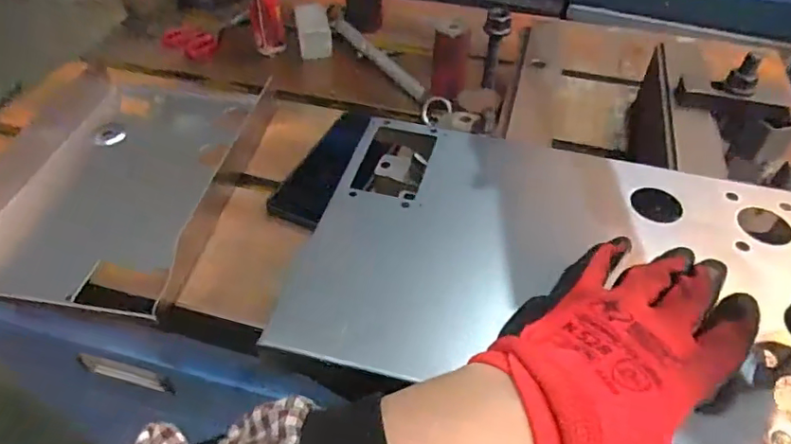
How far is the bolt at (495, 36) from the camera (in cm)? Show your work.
Edge pixels: (499, 7), (490, 89)
True size ≈ 8.1 cm
Apparent size = sqrt((499 - 490)^2 + (89 - 7)^2) = 82 px
Focal length ≈ 540 px
Distance from the camera = focal length * true size / apparent size = 540 * 8.1 / 82 = 53.3 cm
